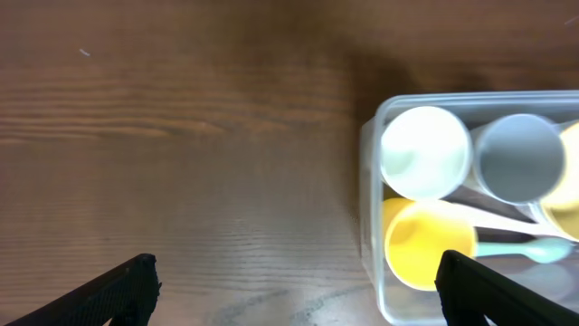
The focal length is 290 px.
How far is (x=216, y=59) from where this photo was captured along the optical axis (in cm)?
32.1

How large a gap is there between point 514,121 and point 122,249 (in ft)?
1.327

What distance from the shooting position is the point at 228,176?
0.325 m

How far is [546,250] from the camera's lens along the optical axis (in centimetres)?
33.4

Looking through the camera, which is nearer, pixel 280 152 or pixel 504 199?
pixel 504 199

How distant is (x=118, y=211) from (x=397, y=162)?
29.4cm

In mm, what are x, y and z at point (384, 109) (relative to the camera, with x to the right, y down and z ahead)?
(73, -43, 234)

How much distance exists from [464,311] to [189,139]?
29.7 cm

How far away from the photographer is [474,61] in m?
0.330

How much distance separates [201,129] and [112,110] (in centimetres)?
9.9

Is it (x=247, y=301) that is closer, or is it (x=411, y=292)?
(x=411, y=292)

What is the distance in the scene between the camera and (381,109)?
0.770 ft

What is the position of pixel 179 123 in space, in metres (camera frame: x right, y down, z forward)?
(-0.123, -0.044, 0.322)

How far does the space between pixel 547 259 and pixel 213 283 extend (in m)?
0.383

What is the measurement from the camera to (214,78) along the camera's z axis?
322 mm

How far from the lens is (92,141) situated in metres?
0.319

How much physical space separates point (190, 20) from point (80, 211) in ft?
0.795

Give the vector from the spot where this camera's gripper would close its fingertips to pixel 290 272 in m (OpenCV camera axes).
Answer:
(0.000, 0.088, 0.235)

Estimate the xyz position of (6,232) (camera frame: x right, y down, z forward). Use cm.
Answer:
(-31.2, 7.5, 31.8)

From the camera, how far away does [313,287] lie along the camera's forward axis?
33.1 centimetres

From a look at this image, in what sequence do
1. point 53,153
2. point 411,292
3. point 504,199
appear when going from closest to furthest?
point 504,199
point 411,292
point 53,153

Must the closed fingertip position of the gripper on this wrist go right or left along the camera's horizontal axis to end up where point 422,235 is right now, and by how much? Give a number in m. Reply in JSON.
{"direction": "right", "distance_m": 0.124}

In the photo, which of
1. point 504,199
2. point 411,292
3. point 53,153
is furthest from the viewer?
point 53,153

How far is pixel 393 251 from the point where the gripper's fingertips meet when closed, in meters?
0.205

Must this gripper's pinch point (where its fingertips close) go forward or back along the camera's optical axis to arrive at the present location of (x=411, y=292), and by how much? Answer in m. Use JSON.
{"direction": "forward", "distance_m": 0.175}

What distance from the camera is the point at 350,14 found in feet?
1.064
